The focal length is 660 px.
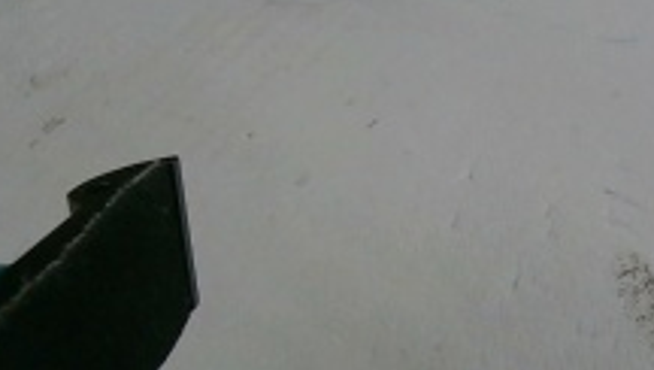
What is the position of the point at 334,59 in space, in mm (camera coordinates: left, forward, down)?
(-4, 258, -49)

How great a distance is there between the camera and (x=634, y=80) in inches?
8.42

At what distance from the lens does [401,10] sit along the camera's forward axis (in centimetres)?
26.8

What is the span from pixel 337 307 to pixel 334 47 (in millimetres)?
116

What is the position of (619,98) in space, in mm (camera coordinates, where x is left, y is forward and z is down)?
(-99, 211, -29)

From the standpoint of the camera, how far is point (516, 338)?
6.67 inches

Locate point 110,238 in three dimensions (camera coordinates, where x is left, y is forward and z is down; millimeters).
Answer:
(23, 78, 6)

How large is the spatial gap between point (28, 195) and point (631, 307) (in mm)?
203

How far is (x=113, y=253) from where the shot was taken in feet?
0.257

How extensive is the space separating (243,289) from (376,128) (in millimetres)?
71

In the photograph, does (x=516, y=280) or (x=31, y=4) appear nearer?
(x=516, y=280)

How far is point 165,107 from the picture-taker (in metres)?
0.262

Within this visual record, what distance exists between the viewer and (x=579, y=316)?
168mm

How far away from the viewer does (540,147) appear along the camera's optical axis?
0.676 ft

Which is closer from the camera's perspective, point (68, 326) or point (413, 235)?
point (68, 326)

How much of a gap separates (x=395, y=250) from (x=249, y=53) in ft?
0.384

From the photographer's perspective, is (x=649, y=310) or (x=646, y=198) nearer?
(x=649, y=310)

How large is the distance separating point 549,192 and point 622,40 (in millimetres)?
76

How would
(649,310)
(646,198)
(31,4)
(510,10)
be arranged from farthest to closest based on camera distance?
(31,4)
(510,10)
(646,198)
(649,310)

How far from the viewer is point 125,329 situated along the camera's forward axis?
80 millimetres

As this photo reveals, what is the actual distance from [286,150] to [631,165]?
11.5cm

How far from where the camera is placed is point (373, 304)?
18.7 centimetres

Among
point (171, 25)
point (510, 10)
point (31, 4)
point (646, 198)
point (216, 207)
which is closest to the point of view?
point (646, 198)
